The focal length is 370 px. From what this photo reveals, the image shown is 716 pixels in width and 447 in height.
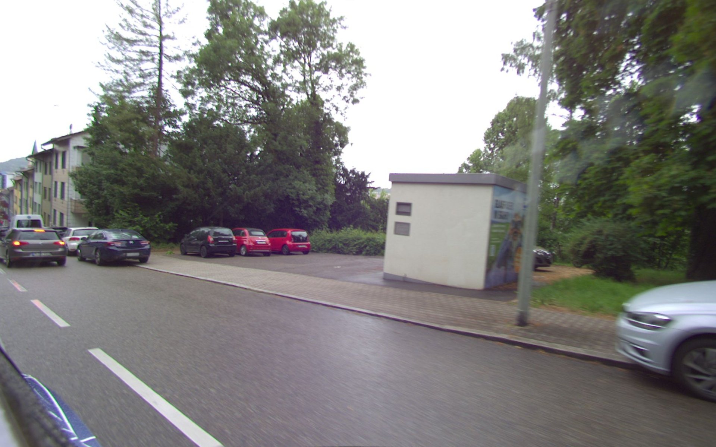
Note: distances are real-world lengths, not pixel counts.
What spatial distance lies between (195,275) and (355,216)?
23916 mm

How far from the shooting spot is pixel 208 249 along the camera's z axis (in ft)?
58.2

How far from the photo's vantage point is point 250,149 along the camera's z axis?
2397 centimetres

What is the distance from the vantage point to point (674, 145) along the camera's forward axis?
34.9 ft

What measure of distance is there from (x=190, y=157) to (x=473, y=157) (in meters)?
32.5

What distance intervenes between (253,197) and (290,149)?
5.17 metres

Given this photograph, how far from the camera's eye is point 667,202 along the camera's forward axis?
8.13 m

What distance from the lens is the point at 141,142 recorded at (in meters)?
31.2

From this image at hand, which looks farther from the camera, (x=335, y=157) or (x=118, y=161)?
(x=335, y=157)

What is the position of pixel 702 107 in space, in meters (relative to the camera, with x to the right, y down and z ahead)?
(7.71, -2.47, 8.21)

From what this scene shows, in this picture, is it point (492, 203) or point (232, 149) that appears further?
point (232, 149)

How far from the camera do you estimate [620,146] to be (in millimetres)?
11205

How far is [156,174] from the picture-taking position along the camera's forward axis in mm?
21986

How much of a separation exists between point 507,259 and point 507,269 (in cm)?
26

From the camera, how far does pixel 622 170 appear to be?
35.8 feet

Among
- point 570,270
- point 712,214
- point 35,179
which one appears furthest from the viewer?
point 35,179

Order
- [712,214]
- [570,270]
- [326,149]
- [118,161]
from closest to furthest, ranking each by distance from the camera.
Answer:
[712,214] → [570,270] → [118,161] → [326,149]

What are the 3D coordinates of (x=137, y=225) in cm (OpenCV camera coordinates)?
(-1264, 16, 2184)

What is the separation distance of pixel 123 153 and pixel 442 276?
28307 mm

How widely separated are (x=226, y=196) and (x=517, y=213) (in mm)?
18703

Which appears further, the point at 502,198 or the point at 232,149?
the point at 232,149

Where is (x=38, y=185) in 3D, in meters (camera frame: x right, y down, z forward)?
(-39.24, -4.44, 46.50)

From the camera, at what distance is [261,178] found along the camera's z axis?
24.2 m
